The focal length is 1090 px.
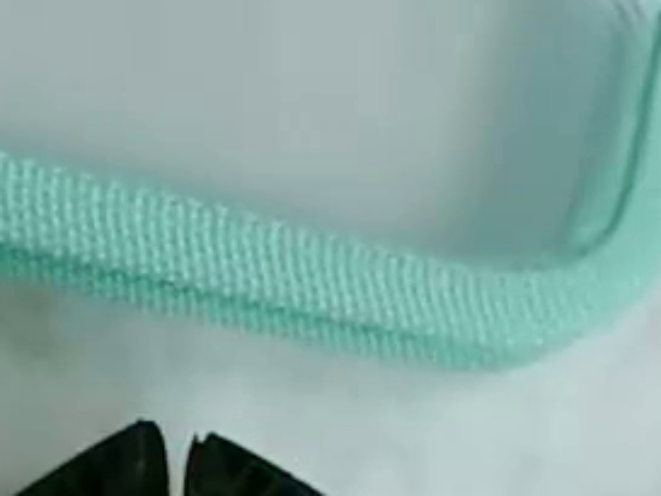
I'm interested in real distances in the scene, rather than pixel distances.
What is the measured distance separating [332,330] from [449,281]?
0.059 ft

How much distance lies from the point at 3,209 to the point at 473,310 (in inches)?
2.55

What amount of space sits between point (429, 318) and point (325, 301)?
15 mm

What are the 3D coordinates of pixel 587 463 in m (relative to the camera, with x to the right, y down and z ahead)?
(0.038, 0.032, 0.164)

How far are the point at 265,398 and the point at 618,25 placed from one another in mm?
79

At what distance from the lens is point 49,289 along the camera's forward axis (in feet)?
0.495

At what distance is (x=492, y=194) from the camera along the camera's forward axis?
0.164 meters

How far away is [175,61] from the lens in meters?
0.161

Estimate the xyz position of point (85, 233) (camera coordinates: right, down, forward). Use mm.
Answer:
(-32, -2, 142)

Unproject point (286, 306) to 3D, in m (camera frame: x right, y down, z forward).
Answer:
(-0.006, 0.008, 0.149)

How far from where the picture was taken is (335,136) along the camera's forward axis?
0.161 meters

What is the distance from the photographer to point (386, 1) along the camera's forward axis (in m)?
0.167

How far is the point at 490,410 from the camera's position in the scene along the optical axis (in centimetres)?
15.8

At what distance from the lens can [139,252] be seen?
0.472 ft

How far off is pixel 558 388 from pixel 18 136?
0.282 feet

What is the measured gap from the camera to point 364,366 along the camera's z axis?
158 millimetres

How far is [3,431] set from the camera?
0.147 m
